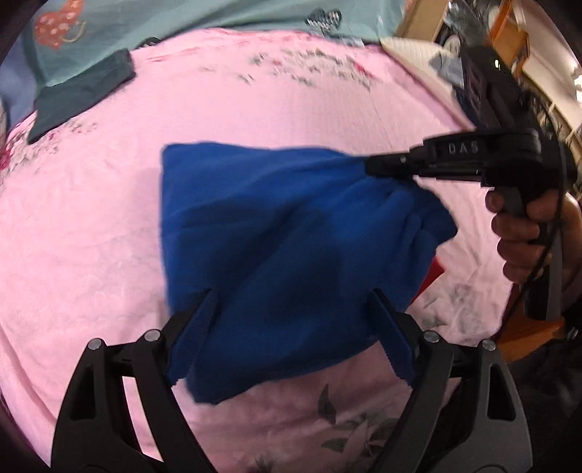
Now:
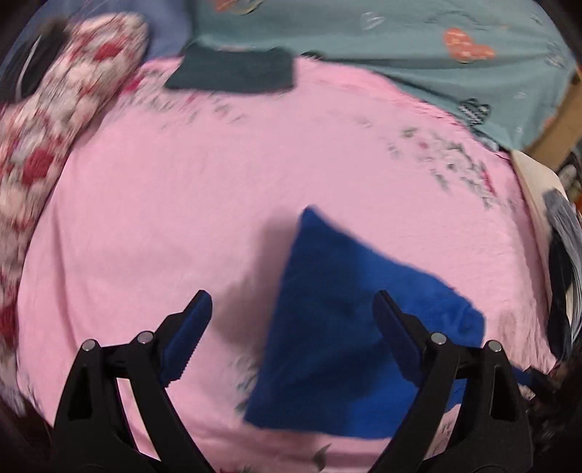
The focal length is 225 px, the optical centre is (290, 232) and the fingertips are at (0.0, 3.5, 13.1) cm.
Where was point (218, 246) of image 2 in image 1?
[102, 236]
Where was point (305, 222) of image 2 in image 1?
[166, 160]
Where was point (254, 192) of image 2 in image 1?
[118, 173]
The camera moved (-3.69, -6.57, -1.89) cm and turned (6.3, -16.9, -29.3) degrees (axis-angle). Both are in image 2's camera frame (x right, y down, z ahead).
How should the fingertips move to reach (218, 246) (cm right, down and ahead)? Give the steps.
Match in image 1: (102, 236)
Lens distortion: too large to triangulate
Depth by eye ~ 22.1 cm
Right of the camera ~ -7.4 cm
Down from the camera ~ 1.5 cm
Offset = (right, down, depth) - fingertips = (-7.4, 1.5, 22.1) - (0.0, 3.5, 13.1) = (-7.4, -2.0, 9.0) cm
Between the fingers? no
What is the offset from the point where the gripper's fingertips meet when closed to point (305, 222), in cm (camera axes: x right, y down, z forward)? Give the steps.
Match in image 1: (166, 160)
Lens distortion: too large to triangulate
Depth by eye ~ 21.8 cm
Right of the camera = (x - centre x) * depth / focal length = (305 - 290) * 21.8 / 225 = 1.5 cm
Down from the camera = (y - centre y) * depth / focal length = (222 - 232) * 21.8 / 225 = -1.0 cm
Offset = (right, down, depth) - fingertips = (1.5, -1.0, 21.8) - (0.0, 3.5, 13.1) = (1.5, -4.5, 8.7) cm
Between the fingers? no
